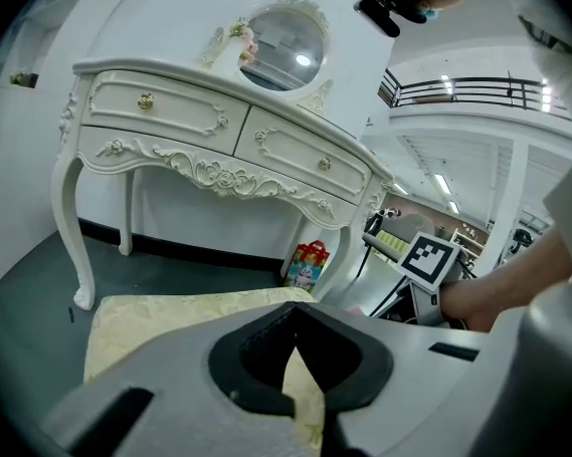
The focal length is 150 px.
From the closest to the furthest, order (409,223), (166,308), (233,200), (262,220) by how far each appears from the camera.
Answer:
1. (166,308)
2. (233,200)
3. (262,220)
4. (409,223)

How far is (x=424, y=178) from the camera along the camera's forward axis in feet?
10.72

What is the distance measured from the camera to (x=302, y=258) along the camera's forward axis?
0.79m

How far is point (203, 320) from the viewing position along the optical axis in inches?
6.05

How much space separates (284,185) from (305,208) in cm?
8.3

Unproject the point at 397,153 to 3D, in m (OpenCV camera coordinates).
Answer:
(2.788, -1.909, 3.025)

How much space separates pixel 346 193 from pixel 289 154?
0.621ft

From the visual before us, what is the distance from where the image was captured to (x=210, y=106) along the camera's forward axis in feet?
0.78

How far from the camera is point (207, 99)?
0.23 meters

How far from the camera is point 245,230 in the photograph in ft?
2.71

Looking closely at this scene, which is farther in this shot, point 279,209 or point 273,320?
point 279,209

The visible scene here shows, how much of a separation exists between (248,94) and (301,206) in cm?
28.1

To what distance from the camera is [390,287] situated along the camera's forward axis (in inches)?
54.23

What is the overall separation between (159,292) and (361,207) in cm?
88.3

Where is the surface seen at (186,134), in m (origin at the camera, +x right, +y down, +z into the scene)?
(-0.201, -0.188, 0.245)

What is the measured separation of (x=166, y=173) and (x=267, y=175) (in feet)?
1.92

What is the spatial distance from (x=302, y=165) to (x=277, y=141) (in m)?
0.08

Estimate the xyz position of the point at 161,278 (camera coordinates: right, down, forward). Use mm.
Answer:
(-599, 241, 598)

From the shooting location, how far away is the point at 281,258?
3.223ft

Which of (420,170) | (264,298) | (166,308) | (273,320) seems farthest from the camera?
(420,170)

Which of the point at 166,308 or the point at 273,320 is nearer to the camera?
the point at 273,320

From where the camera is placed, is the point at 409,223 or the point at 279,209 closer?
the point at 279,209

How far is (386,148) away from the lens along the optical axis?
313.1 centimetres
